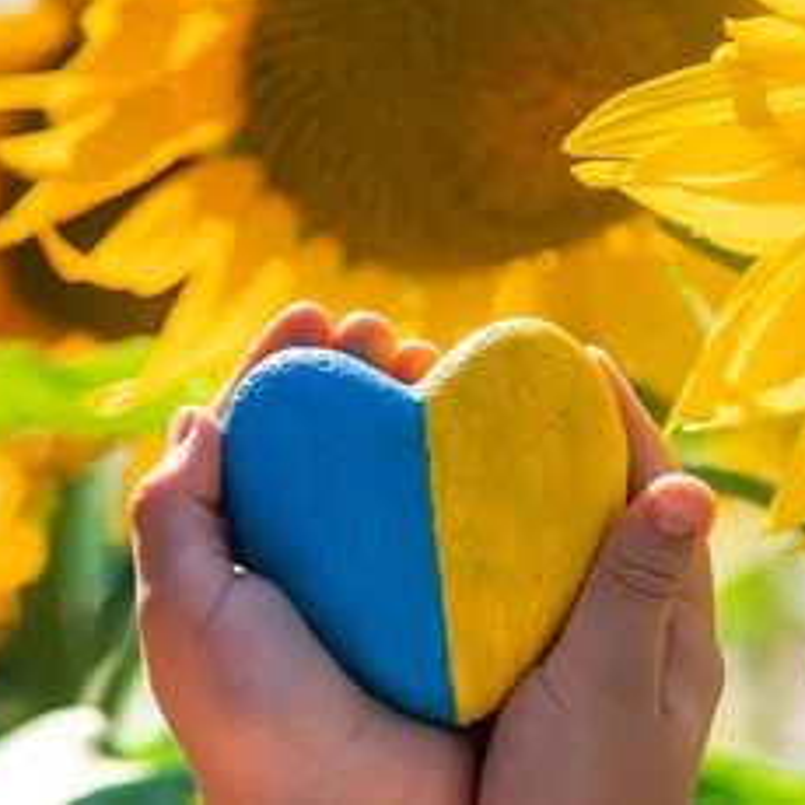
estimated depth of the sunflower center located at 470,36 (millimetres) = 946
the blue and yellow heart aperture needed (millimetres) = 74
measured distance the sunflower center located at 470,36 to the blue and yellow heart located at 428,505 (millimetres) = 200
